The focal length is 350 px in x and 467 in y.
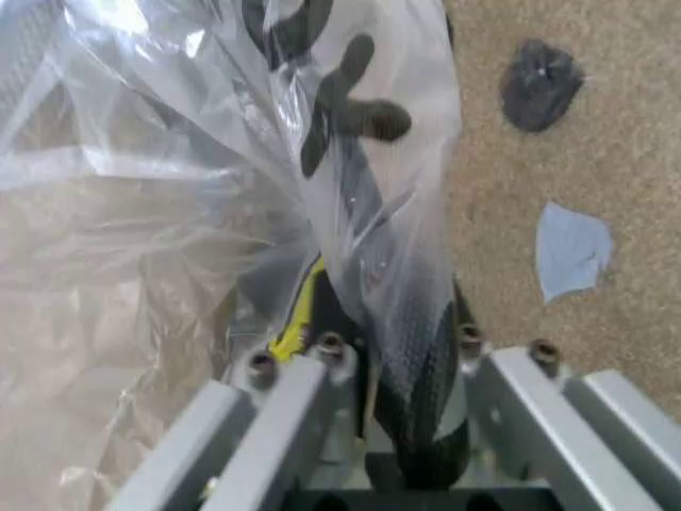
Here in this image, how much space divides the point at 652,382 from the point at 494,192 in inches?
6.16

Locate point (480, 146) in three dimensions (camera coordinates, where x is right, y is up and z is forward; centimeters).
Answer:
(12.7, 7.4, 30.7)

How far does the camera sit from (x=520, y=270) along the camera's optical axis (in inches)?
11.44

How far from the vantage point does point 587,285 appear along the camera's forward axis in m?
0.273

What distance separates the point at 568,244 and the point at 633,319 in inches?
2.39

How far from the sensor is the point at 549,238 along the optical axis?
28.4cm

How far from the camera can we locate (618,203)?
0.269 meters

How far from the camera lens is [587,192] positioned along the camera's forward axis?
0.277 meters

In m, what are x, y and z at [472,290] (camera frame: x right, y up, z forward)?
(0.119, -0.022, 0.303)

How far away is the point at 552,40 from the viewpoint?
0.956 ft

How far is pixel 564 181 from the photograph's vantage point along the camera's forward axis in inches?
11.13

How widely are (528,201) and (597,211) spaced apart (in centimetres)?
5.0

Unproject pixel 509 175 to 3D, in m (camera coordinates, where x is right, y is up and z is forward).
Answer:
(0.149, 0.053, 0.298)

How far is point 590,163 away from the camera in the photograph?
27.7cm

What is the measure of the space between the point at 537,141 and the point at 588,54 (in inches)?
2.51

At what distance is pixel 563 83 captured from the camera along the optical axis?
287 millimetres

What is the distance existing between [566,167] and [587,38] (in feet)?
0.268
